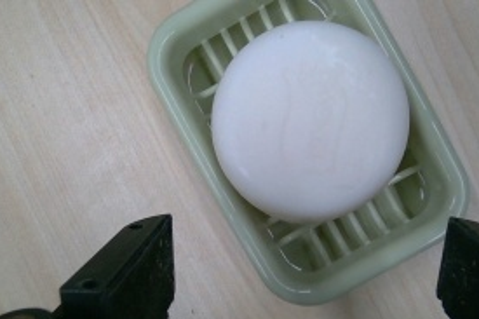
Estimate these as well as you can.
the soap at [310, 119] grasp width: 63 mm.
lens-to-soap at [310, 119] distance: 117 mm.
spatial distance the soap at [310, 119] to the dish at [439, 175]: 62 mm.
